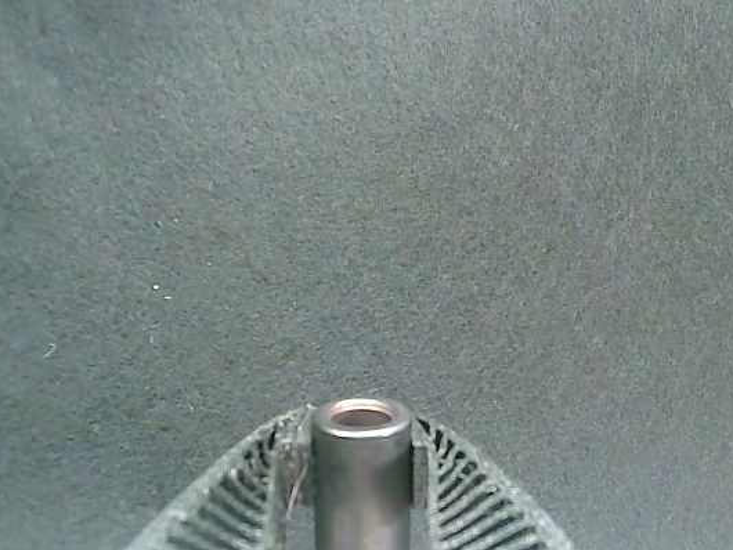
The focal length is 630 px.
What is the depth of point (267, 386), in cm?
17.8
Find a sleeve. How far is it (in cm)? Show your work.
Pixel: (361, 524)
Edges: (313, 503), (412, 503)
Size in pixels = 412 − 313 = 99 px
Real size ≈ 2.0 cm
Distance from the camera = focal length × real size ÷ size in pixels = 630 × 2.0 ÷ 99 = 12.7 cm
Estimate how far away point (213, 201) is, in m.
0.184
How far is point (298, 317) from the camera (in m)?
0.186
